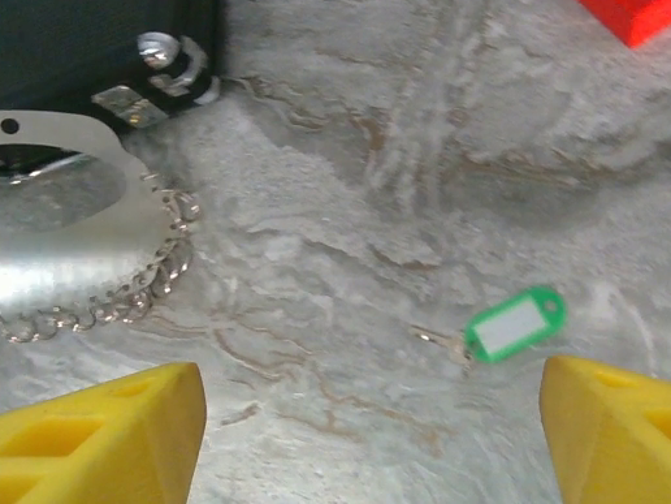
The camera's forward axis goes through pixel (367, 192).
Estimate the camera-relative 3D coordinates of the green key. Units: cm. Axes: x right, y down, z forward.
(6.7, 6.1, 23.5)
